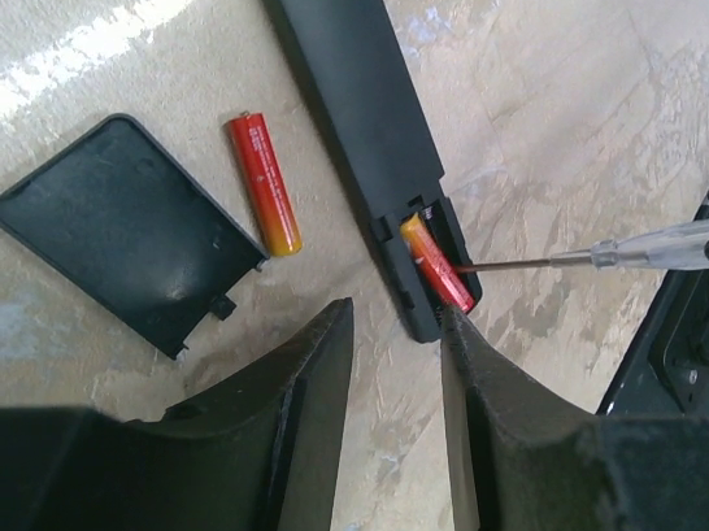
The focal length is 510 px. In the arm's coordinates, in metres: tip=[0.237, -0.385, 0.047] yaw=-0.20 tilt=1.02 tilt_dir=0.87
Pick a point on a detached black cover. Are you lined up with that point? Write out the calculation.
Detached black cover: pixel (111, 210)
Going straight down, the gripper lands at: (336, 301)
Gap right in the image ≈ -0.069 m
Gap up in the image ≈ 0.030 m
Image right, in the arm's axes = (cos(yaw), sin(yaw)) = (cos(-0.20), sin(-0.20)) = (0.980, -0.199)
Image up, in the arm's axes = (-sin(yaw), cos(yaw)) = (0.199, 0.980)
Move = gap right × image right + gap up × image up = -0.069 × (0.980, -0.199) + 0.030 × (0.199, 0.980) = (-0.062, 0.043) m
Target = tip + move = (0.237, -0.385) + (-0.062, 0.043) = (0.175, -0.342) m
Distance to move = √((-0.062)² + 0.043²) = 0.075 m
Lined up (within 0.02 m)? 0.075 ≥ 0.02, so no
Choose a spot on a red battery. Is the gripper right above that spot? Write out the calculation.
Red battery: pixel (249, 133)
Going straight down, the gripper lands at: (336, 301)
Gap right in the image ≈ -0.035 m
Gap up in the image ≈ 0.052 m
Image right, in the arm's axes = (cos(yaw), sin(yaw)) = (cos(-0.20), sin(-0.20)) = (0.980, -0.199)
Image up, in the arm's axes = (-sin(yaw), cos(yaw)) = (0.199, 0.980)
Move = gap right × image right + gap up × image up = -0.035 × (0.980, -0.199) + 0.052 × (0.199, 0.980) = (-0.024, 0.058) m
Target = tip + move = (0.237, -0.385) + (-0.024, 0.058) = (0.213, -0.327) m
Distance to move = √((-0.024)² + 0.058²) = 0.063 m
Lined up (within 0.02 m)? 0.063 ≥ 0.02, so no
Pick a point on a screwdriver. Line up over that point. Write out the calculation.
Screwdriver: pixel (673, 247)
Going straight down, the gripper lands at: (336, 301)
Gap right in the image ≈ 0.053 m
Gap up in the image ≈ 0.021 m
Image right, in the arm's axes = (cos(yaw), sin(yaw)) = (cos(-0.20), sin(-0.20)) = (0.980, -0.199)
Image up, in the arm's axes = (-sin(yaw), cos(yaw)) = (0.199, 0.980)
Move = gap right × image right + gap up × image up = 0.053 × (0.980, -0.199) + 0.021 × (0.199, 0.980) = (0.056, 0.010) m
Target = tip + move = (0.237, -0.385) + (0.056, 0.010) = (0.293, -0.375) m
Distance to move = √(0.056² + 0.010²) = 0.057 m
Lined up before the move (within 0.02 m)? 0.057 ≥ 0.02, so no
